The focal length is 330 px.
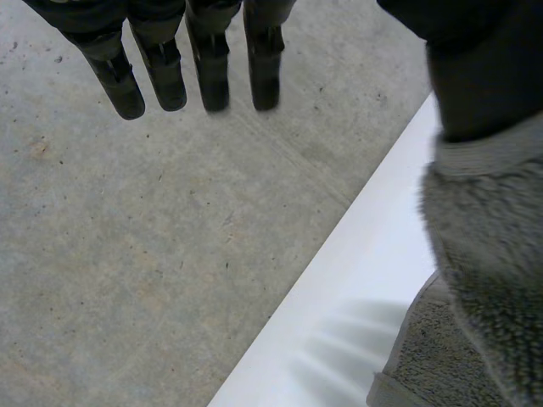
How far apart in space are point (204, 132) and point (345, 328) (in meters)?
0.371

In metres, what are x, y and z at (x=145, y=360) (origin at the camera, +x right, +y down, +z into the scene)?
(-0.171, 0.209, 0.447)

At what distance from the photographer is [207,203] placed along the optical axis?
50.8 cm

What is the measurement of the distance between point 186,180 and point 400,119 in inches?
16.32

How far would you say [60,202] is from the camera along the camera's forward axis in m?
0.457

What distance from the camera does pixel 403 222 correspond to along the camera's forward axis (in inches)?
13.39

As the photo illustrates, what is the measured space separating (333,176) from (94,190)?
1.218 ft

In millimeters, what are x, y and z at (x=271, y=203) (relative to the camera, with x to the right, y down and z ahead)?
(-2, -5, 534)

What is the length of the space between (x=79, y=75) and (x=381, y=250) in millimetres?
494

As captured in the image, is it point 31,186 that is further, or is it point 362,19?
point 362,19

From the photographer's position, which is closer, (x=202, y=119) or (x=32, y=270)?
(x=32, y=270)

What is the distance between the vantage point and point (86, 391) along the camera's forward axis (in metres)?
0.424

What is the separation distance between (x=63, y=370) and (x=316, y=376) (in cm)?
34.6

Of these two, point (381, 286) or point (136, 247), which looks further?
point (136, 247)

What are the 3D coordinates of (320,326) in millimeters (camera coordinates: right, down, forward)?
(48, 120, 330)

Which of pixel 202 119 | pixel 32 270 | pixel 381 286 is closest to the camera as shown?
pixel 381 286

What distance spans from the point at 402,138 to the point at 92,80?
1.694 feet

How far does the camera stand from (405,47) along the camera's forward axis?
66.8 centimetres

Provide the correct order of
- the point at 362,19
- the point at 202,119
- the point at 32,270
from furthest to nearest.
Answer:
the point at 362,19
the point at 202,119
the point at 32,270

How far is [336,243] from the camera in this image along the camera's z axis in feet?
1.581

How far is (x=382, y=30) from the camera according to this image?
0.660 metres

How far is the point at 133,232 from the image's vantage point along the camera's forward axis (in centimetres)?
47.4

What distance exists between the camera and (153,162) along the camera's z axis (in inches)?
19.67
